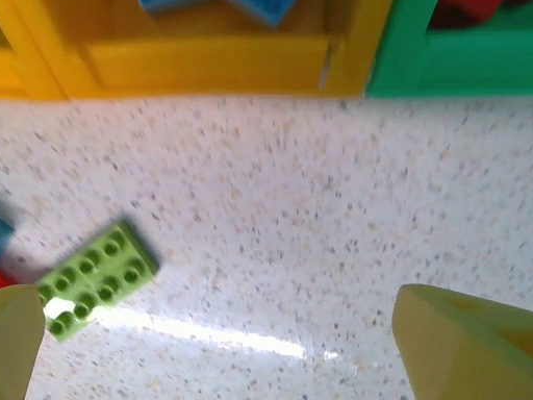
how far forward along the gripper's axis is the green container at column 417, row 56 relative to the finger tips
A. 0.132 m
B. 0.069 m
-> B. 0.069 m
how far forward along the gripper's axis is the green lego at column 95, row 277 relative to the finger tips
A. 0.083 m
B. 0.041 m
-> A. 0.083 m
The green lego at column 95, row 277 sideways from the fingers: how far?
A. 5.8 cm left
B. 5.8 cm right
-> A. 5.8 cm left
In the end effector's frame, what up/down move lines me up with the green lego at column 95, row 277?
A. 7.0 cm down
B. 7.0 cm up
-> A. 7.0 cm down
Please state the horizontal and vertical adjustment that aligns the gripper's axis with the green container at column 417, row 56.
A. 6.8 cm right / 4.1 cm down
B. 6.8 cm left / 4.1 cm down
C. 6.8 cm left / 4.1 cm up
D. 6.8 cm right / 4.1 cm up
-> D. 6.8 cm right / 4.1 cm up
